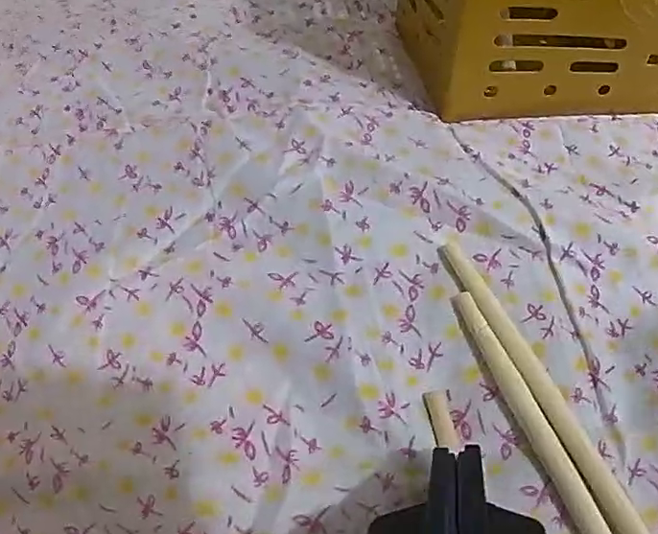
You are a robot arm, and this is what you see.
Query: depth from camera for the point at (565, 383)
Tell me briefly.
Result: 136 mm, roughly.
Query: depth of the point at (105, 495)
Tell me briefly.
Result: Depth: 124 mm.
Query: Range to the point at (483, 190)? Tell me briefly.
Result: 174 mm, roughly.
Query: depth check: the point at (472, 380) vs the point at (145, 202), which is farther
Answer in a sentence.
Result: The point at (145, 202) is the farther one.
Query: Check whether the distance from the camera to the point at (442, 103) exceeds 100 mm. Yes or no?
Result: Yes.
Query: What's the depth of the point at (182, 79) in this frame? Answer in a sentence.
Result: Its depth is about 211 mm.
